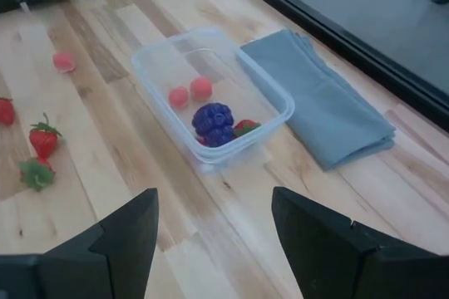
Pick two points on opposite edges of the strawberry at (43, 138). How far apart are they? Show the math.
Actual span ≈ 3.9 cm
Edge pixels: (34, 125), (53, 151)
Span in the image = √((53 - 34)² + (151 - 125)²) = 32 px
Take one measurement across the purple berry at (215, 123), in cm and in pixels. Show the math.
Actual span ≈ 4.5 cm
Edge pixels: (197, 133), (231, 116)
Span in the image = √((231 - 197)² + (133 - 116)²) = 38 px
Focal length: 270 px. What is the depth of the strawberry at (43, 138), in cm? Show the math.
Depth = focal length · actual span / span in the image = 270 · 3.9 / 32 = 32.9 cm
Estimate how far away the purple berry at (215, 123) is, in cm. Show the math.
Depth = focal length · actual span / span in the image = 270 · 4.5 / 38 = 32.0 cm
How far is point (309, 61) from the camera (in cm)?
41.4
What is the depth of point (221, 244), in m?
0.283
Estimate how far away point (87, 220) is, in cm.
29.7
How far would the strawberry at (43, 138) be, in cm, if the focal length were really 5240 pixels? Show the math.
Depth = focal length · actual span / span in the image = 5240 · 3.9 / 32 = 638.6 cm
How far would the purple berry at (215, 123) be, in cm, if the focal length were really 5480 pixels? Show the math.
Depth = focal length · actual span / span in the image = 5480 · 4.5 / 38 = 648.9 cm
